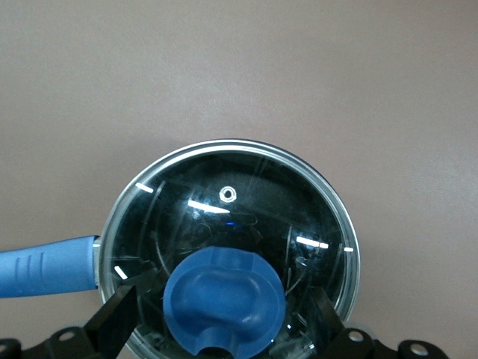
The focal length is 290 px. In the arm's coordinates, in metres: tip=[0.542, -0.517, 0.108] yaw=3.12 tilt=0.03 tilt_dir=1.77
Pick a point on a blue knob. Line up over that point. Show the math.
Blue knob: at (224, 301)
Spot straight below the gripper: (223, 292)
Gap right in the image: about 0.002 m
Gap up in the image: about 0.007 m, after correcting for the viewing angle (in raw pixels, the point is below the landing spot)
Image right, in the arm's axes = (cos(yaw), sin(yaw)) = (cos(3.12), sin(3.12)) = (-1.000, 0.022)
Image up, in the arm's axes = (-sin(yaw), cos(yaw)) = (-0.022, -1.000)
Move = gap right * image right + gap up * image up = 0.002 * (-1.000, 0.022) + 0.007 * (-0.022, -1.000) = (-0.002, -0.007) m
New position = tip + move = (0.542, -0.517) + (-0.002, -0.007) = (0.540, -0.524) m
Length of the move = sqrt((-0.002)^2 + (-0.007)^2) = 0.007 m
Lined up before moving (within 0.02 m)? 0.007 < 0.02, so yes
